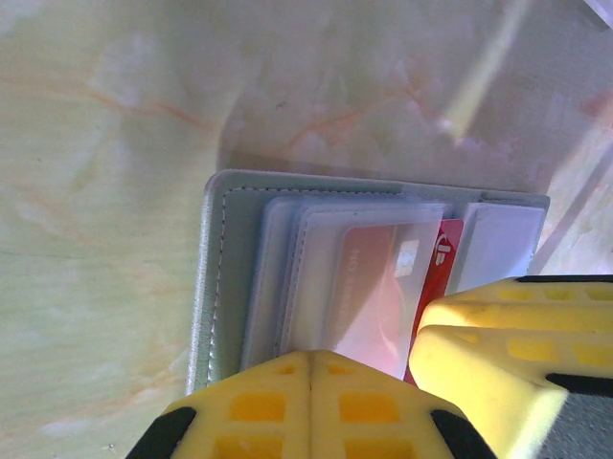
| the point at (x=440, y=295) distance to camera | 12.8 centimeters |
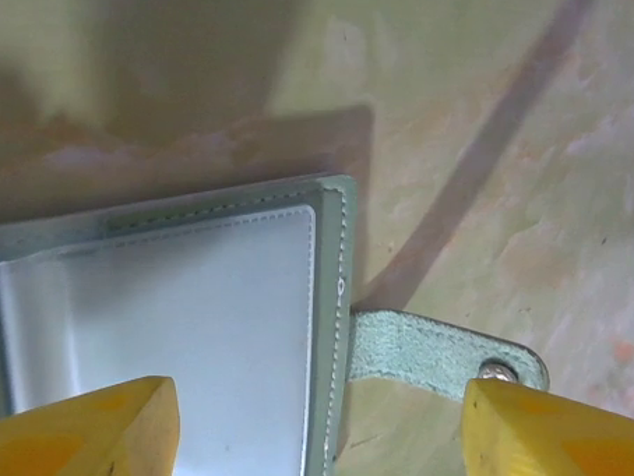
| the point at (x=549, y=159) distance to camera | 19.5 centimeters |
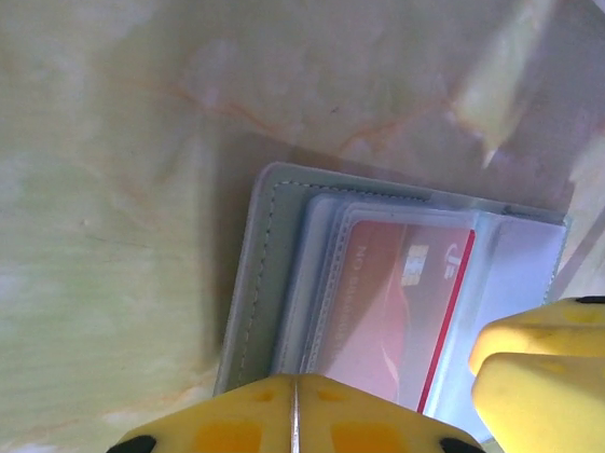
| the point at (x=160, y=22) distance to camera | 6.7 centimeters |
